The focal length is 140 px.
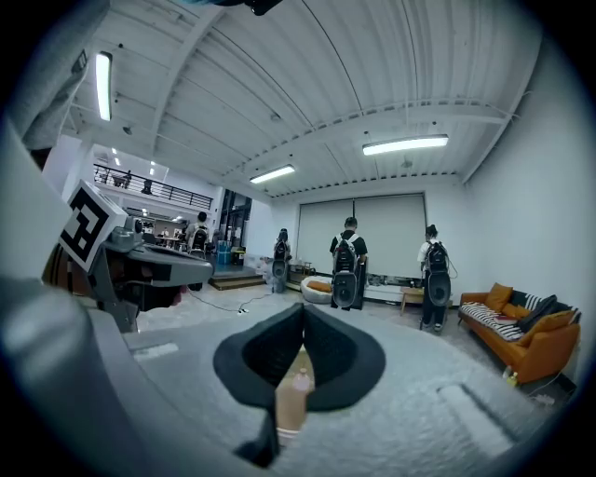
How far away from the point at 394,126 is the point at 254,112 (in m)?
2.13

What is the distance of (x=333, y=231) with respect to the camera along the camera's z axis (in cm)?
416.3

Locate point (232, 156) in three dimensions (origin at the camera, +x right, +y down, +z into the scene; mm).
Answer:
(-1572, -1780, 2816)

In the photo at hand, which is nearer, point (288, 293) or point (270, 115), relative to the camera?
point (270, 115)

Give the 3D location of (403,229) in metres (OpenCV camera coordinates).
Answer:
(2.580, -0.107, 3.039)

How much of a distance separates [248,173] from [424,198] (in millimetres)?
4627

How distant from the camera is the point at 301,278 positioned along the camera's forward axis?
408.8cm

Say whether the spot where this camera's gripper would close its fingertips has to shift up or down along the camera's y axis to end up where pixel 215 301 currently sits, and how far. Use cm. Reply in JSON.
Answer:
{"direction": "down", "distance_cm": 130.3}

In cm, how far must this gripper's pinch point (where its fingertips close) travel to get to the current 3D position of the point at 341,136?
238.9

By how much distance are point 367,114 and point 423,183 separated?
2.40 meters

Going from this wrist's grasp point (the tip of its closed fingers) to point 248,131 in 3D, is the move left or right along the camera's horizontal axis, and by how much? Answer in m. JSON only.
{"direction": "left", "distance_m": 0.917}

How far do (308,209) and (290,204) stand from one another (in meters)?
0.72

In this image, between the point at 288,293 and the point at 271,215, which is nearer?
the point at 288,293

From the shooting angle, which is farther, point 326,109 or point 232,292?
point 232,292

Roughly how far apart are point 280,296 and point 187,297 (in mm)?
2094

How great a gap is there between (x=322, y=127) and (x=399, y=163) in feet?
6.24

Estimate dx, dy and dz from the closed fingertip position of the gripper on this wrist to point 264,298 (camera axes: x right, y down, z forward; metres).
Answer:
(-0.840, 1.453, 2.930)

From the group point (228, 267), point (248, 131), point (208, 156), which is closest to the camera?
point (248, 131)

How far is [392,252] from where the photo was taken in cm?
312.5

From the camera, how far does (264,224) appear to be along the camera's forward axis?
5631 mm

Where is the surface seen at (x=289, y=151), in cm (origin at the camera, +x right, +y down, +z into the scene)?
(-22.4, -164.9, 255.6)

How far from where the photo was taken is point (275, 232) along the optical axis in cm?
521.4

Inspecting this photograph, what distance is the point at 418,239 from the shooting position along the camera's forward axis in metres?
2.80

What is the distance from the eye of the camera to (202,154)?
8.523 ft

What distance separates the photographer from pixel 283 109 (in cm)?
161.6

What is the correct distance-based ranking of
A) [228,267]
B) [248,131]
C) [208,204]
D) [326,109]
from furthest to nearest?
[208,204], [228,267], [248,131], [326,109]

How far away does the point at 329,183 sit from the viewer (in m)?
3.91
